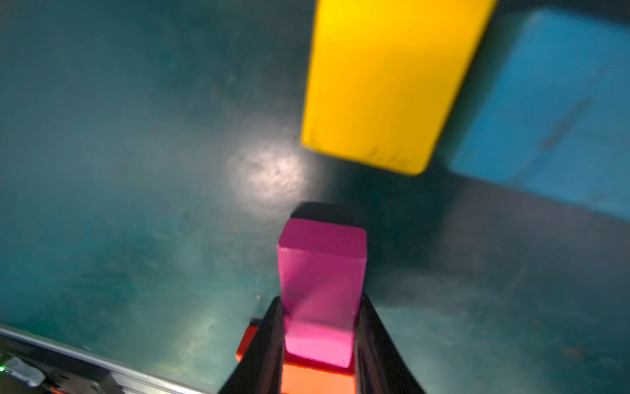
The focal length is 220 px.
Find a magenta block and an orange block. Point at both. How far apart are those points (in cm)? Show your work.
Magenta block: at (322, 251), depth: about 7.0 cm
Orange block: at (309, 376), depth: about 10.0 cm
Offset in the image plane: about 6.1 cm
Depth offset = 10.0 - 7.0 = 3.0 cm
Straight-line distance = sqrt(offset in the image plane^2 + depth offset^2) = sqrt(6.1^2 + 3.0^2) = 6.8 cm
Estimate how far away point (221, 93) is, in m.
0.069
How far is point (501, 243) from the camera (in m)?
0.074
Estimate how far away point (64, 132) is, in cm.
8.8
